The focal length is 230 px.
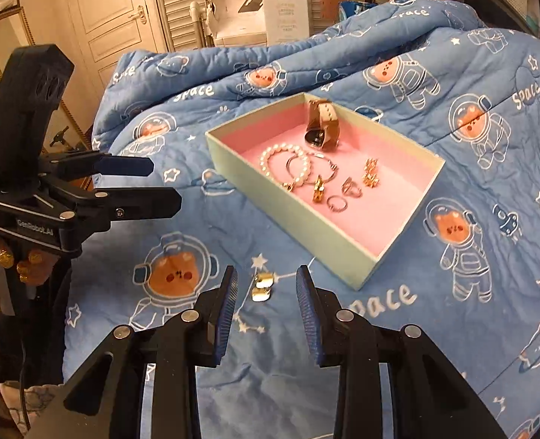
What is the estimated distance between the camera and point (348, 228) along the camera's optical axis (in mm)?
196

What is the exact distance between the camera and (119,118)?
32.8cm

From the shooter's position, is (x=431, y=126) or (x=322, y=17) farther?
(x=322, y=17)

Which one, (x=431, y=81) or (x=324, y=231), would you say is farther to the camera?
(x=431, y=81)

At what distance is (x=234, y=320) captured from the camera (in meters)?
0.153

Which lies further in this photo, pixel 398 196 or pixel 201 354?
pixel 398 196

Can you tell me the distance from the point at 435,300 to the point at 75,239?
237 mm

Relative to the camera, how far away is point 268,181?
170 mm

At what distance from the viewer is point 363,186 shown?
0.224m

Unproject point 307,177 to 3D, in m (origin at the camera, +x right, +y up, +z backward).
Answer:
(0.040, 0.044, -0.236)

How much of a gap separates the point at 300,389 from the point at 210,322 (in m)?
0.095

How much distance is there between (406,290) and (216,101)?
359 mm

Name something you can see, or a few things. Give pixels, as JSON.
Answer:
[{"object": "blue quilt", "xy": [473, 233]}, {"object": "watch", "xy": [321, 125]}]

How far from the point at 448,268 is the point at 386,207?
86mm

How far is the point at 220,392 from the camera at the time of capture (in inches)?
4.67

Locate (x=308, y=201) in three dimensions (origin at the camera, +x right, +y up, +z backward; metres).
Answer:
(0.036, 0.017, -0.217)

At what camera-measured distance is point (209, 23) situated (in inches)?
33.55

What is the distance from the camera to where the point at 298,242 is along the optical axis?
0.189m
